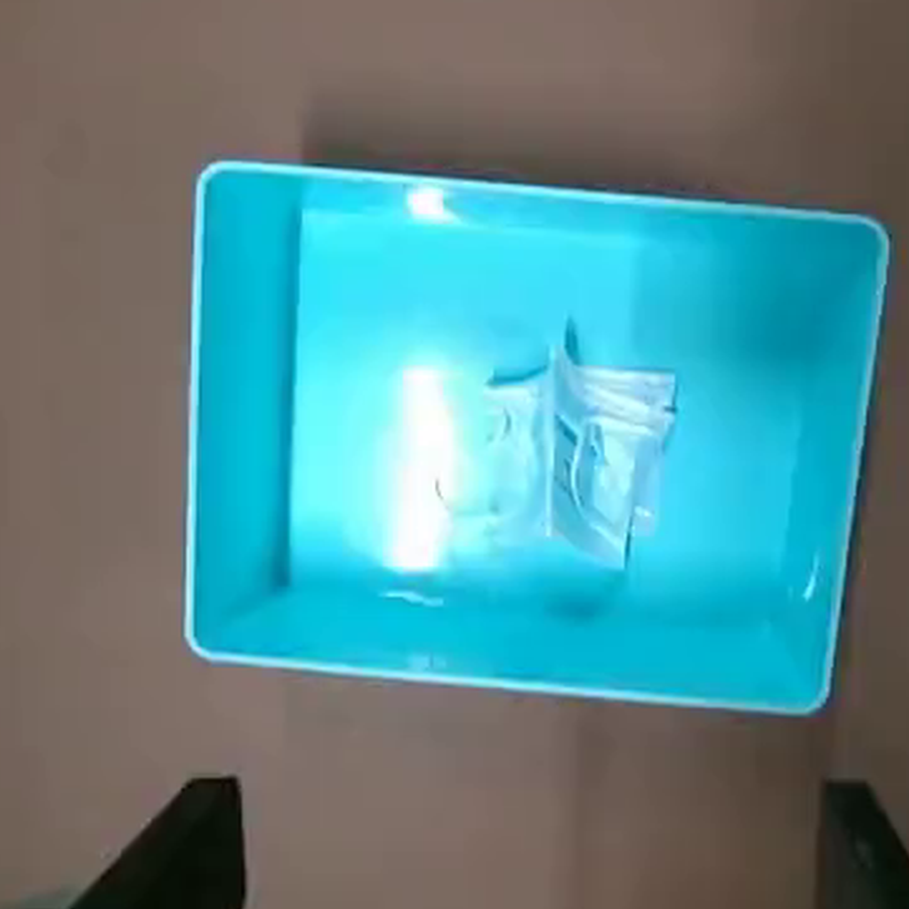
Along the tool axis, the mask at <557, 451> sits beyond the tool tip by 16.2 in.
